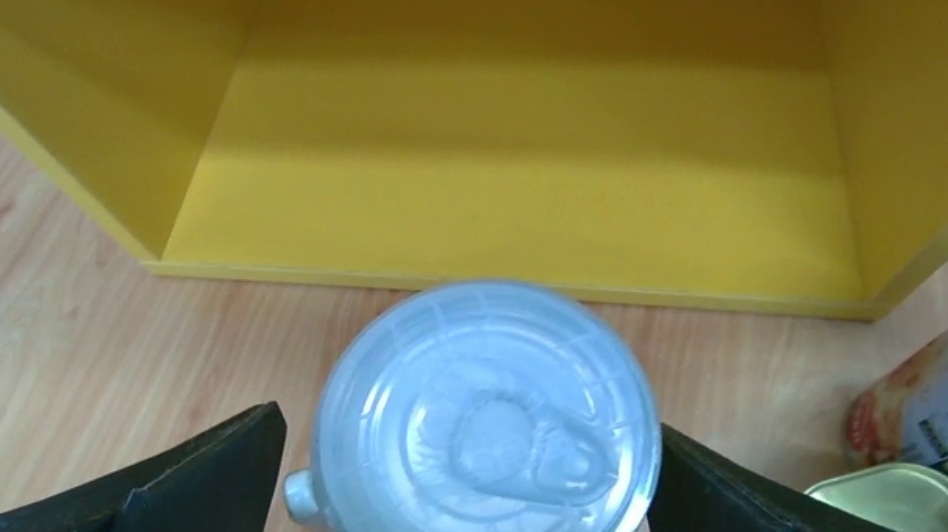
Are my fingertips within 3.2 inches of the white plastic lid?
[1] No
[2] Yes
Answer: [2] Yes
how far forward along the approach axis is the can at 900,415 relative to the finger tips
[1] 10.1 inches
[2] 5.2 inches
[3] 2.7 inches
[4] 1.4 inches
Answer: [4] 1.4 inches
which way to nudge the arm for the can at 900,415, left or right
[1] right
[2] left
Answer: [1] right
